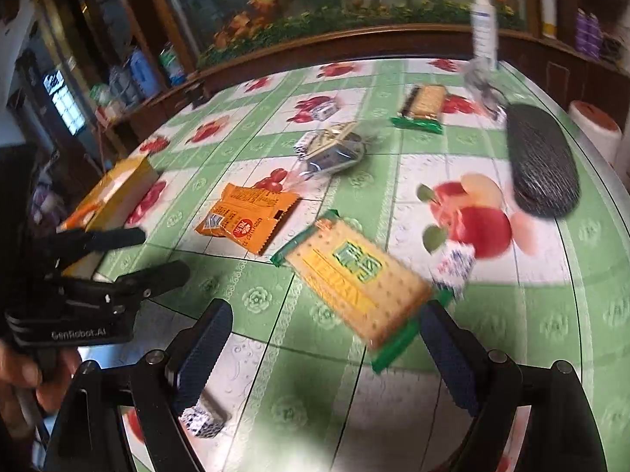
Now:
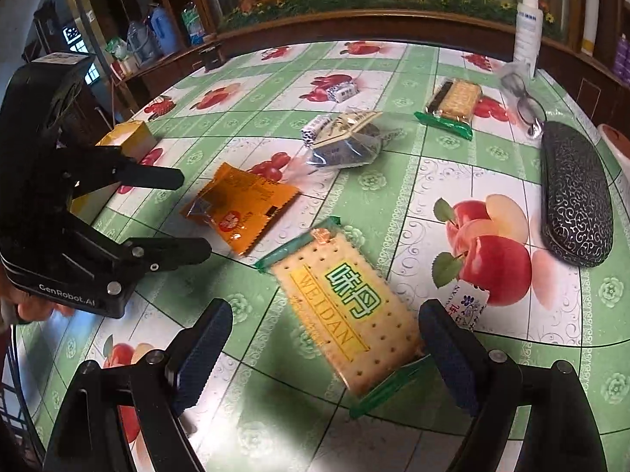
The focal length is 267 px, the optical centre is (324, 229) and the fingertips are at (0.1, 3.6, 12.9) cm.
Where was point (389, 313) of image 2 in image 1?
[391, 273]
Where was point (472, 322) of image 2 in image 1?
[463, 271]
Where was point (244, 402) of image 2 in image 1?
[275, 379]
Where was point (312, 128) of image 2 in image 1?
[303, 144]
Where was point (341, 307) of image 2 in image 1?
[349, 276]
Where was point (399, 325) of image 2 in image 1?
[400, 282]
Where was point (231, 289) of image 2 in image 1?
[251, 284]
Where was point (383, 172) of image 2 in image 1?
[369, 172]
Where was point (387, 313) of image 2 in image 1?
[389, 274]
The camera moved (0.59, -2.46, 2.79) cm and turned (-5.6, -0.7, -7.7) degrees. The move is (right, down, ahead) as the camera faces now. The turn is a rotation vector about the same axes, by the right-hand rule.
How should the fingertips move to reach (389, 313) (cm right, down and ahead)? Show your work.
Same point in image 1: (391, 273)
Lens distortion: small
Without the rotation = (391, 273) rotated by (5.6, 0.7, 7.7) degrees = (389, 255)
Shift in y = 255 − 313 = -58 px
Pixels from centre = 255 − 229 = 26 px
Depth = (focal length × move down − pixels from centre × move ahead) / shift = (267 × (-2.46) − 26 × 2.79) / (-58) = (-656.82 − 72.54) / (-58) = -729.36 / (-58) = 12.6 cm
Right of the camera ≈ 3.3 cm
Down from the camera ≈ 4.2 cm
From the fingertips = (right, down, depth) − fingertips = (3.3, 4.2, 12.6) − (0.1, 3.6, 12.9) = (3.2, 0.6, -0.3) cm
Between the fingers? maybe
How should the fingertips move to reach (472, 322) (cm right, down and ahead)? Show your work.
Same point in image 1: (463, 271)
Lens distortion: too large to triangulate
Depth ≈ 11.3 cm
Right of the camera ≈ 7.4 cm
Down from the camera ≈ 4.7 cm
From the fingertips = (right, down, depth) − fingertips = (7.4, 4.7, 11.3) − (0.1, 3.6, 12.9) = (7.3, 1.1, -1.6) cm
Between the fingers? no
